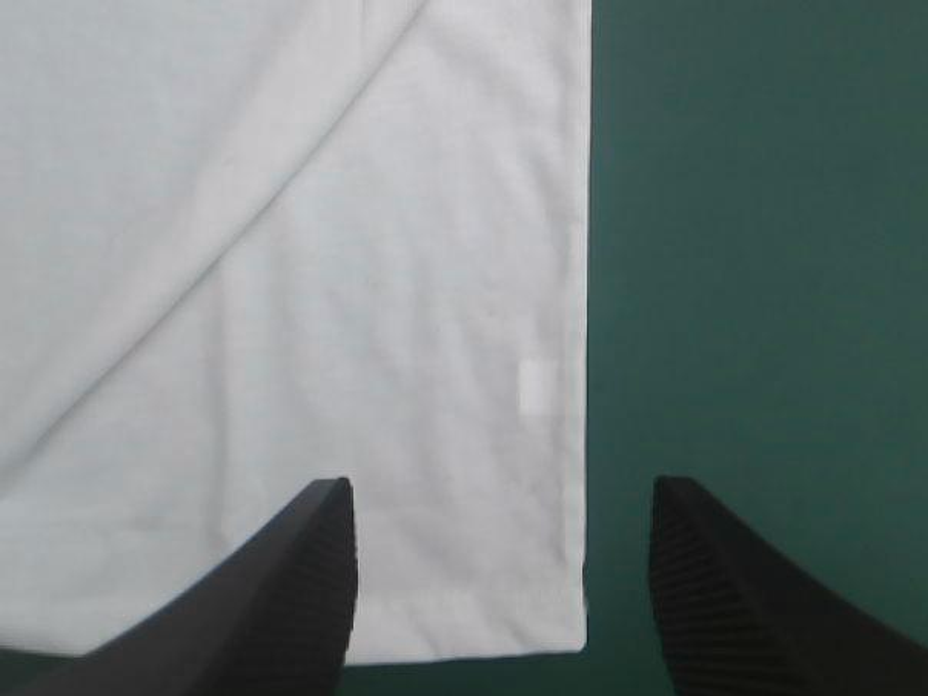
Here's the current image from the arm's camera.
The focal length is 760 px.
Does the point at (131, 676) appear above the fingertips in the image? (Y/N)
N
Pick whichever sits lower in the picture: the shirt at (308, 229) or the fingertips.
the fingertips
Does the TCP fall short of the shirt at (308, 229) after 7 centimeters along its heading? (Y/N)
Y
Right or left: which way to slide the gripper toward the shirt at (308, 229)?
left
